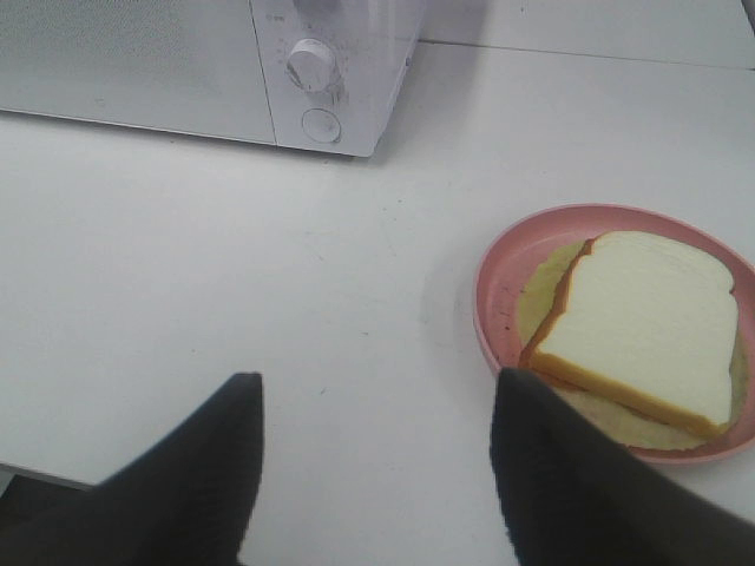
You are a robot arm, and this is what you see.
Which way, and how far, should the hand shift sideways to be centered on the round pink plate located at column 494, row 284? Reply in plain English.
Best guess: 9.5 cm right.

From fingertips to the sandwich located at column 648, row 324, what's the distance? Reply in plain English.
Approximately 30.0 cm.

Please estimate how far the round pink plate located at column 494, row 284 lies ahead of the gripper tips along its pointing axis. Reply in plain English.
30.6 cm ahead.

